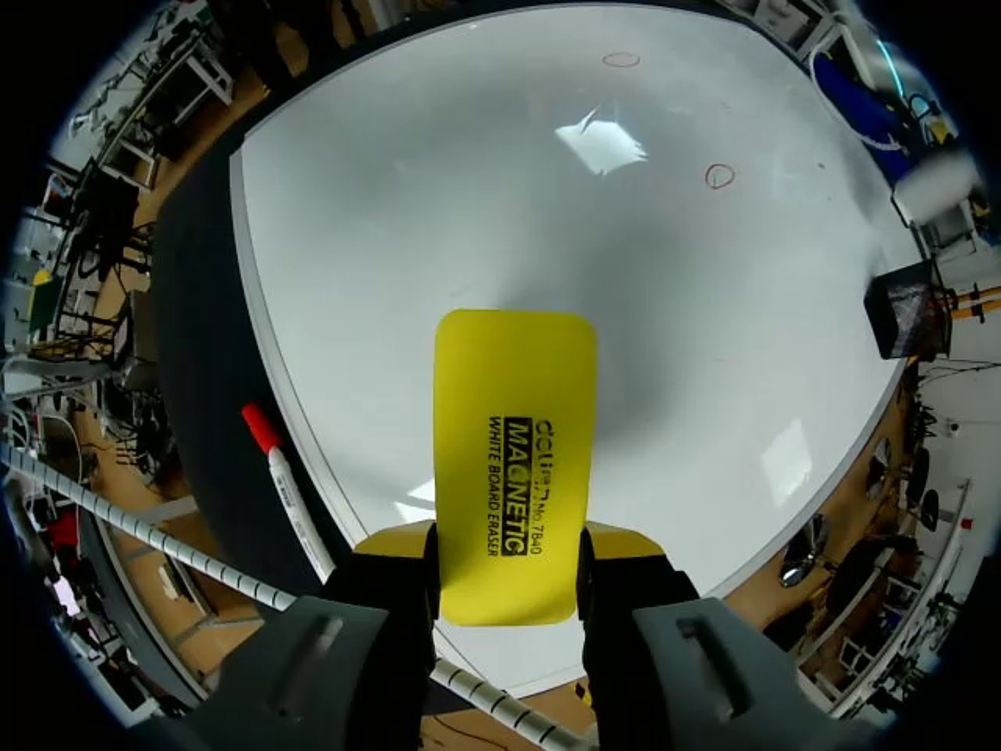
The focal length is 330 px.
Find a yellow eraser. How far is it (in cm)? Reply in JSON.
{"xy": [516, 376], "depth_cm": 9.0}
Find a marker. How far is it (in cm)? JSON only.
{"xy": [261, 431], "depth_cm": 17.6}
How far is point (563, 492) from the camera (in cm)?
8.9
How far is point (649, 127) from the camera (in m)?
0.180
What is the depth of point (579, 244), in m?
0.178
